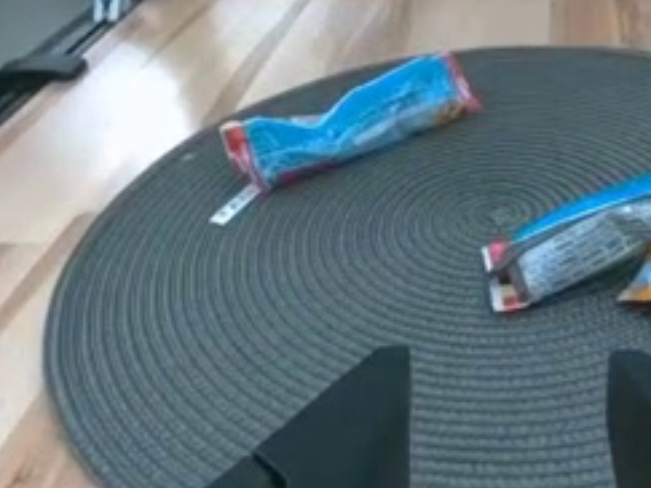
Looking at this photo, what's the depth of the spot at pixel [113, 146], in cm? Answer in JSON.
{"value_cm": 50.1}
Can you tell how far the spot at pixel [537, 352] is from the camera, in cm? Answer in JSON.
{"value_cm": 29.8}
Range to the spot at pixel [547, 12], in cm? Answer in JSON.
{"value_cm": 57.7}
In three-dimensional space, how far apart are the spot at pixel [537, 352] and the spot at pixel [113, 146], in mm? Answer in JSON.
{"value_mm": 292}
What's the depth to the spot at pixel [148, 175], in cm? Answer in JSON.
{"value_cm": 45.5}
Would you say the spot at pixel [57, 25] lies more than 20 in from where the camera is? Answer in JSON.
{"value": true}
